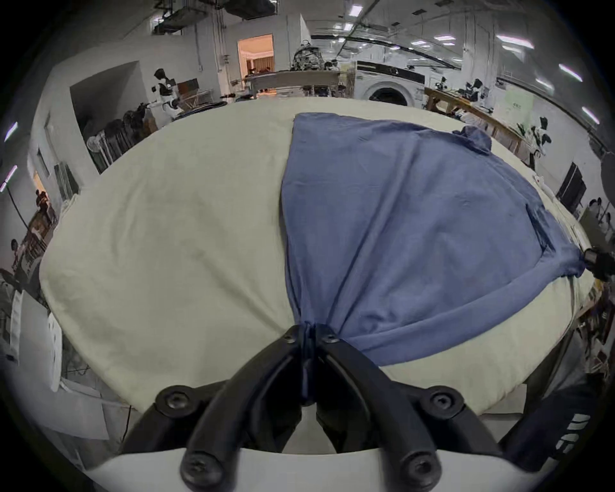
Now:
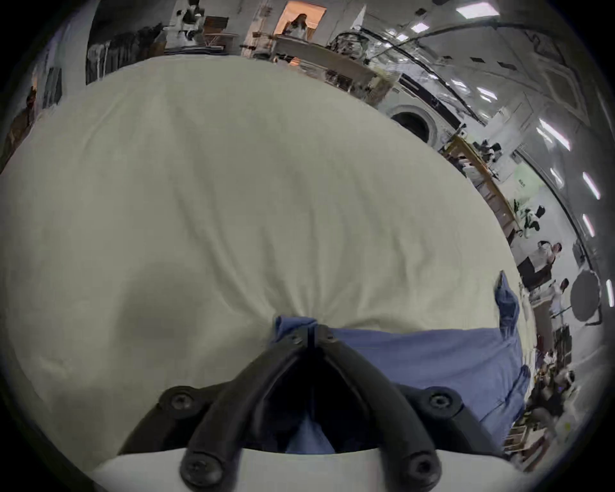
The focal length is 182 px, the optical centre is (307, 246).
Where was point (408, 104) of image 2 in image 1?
[375, 83]
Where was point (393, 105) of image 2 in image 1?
[364, 91]
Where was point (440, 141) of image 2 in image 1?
[417, 100]
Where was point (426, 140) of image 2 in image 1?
[406, 104]
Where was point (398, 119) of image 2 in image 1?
[374, 99]
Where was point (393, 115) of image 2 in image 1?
[369, 98]
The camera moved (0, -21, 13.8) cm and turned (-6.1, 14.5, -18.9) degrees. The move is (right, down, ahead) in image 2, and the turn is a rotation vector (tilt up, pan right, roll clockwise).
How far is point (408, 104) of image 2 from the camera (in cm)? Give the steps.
Match in image 1: (375, 83)
Lens distortion: too large to triangulate
Depth by eye ≈ 85.2 cm
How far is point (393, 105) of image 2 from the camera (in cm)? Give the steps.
Match in image 1: (364, 91)
Lens distortion: too large to triangulate
Depth by eye ≈ 89.9 cm
